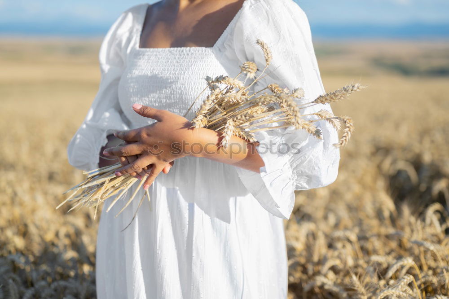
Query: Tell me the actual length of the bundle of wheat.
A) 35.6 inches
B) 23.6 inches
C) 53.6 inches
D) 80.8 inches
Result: B
